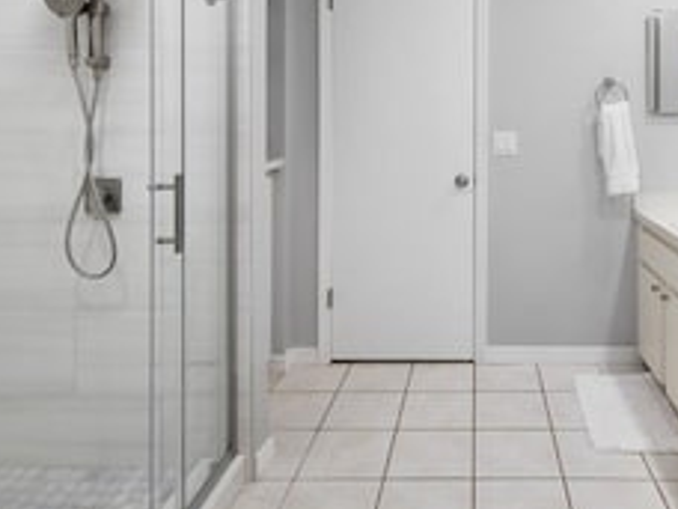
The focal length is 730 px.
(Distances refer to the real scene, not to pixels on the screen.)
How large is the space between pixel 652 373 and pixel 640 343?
22 centimetres

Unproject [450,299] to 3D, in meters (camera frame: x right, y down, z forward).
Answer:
(0.61, 0.21, 3.82)

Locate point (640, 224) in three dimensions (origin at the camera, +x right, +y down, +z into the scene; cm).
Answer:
(149, -15, 338)

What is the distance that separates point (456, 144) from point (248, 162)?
52.1 inches

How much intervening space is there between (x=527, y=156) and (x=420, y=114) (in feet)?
1.95

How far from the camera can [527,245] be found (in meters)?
3.68

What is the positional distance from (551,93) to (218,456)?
2221 mm

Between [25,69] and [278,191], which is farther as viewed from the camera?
[278,191]

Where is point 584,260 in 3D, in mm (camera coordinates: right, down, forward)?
(1284, 22, 3628)

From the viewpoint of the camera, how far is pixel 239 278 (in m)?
2.78

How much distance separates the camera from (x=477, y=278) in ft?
12.4

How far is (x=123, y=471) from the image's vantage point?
231 centimetres

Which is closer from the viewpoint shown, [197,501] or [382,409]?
[197,501]

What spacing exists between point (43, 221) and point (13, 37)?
46 cm

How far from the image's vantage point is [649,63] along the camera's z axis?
336 cm

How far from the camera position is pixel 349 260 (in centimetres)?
390

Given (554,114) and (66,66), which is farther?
(554,114)

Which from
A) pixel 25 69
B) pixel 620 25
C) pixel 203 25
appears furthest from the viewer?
pixel 620 25

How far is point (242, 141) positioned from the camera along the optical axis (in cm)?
273

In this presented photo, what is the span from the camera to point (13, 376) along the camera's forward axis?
1.97 meters

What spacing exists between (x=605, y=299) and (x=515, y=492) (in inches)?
55.2

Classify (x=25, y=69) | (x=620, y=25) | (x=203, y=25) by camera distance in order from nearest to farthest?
(x=25, y=69) < (x=203, y=25) < (x=620, y=25)

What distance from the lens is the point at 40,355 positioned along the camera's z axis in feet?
6.73
